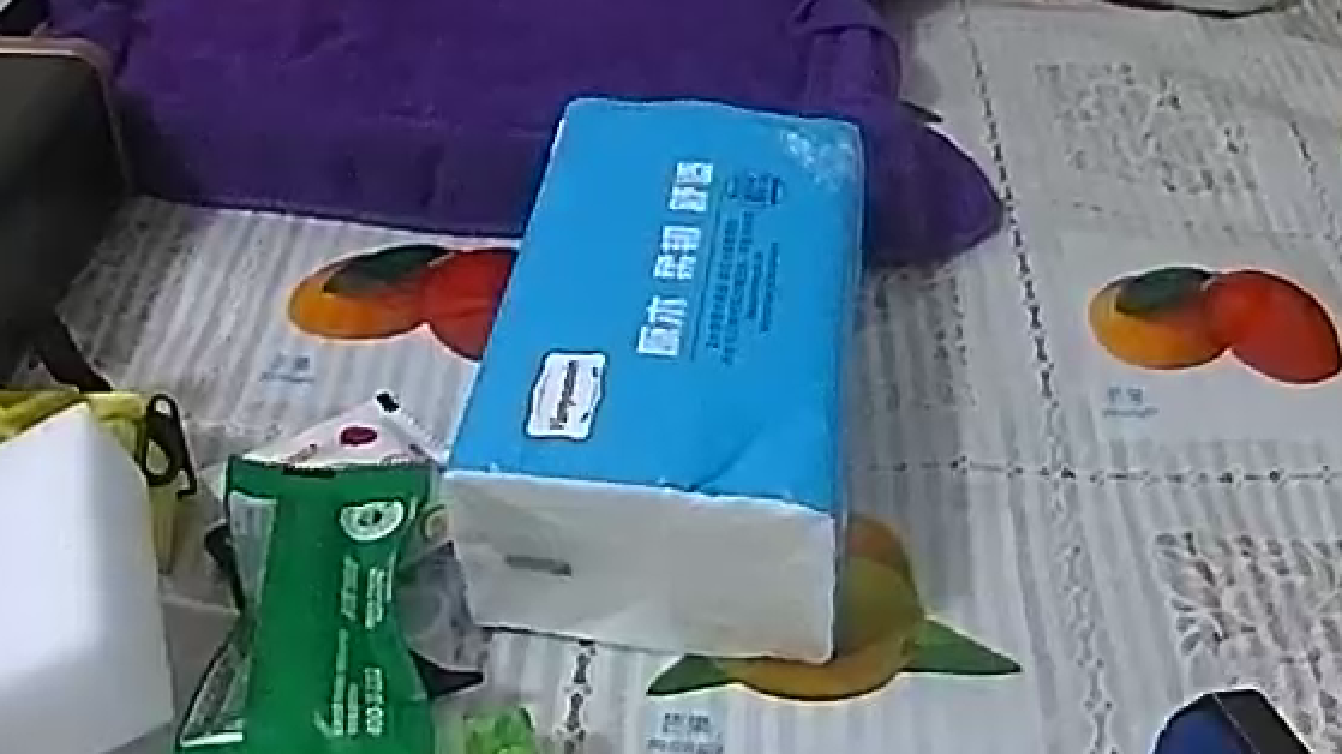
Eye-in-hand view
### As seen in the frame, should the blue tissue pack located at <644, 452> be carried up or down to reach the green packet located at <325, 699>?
down

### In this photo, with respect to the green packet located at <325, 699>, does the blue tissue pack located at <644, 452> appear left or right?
right

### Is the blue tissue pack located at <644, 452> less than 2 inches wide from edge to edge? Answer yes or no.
no

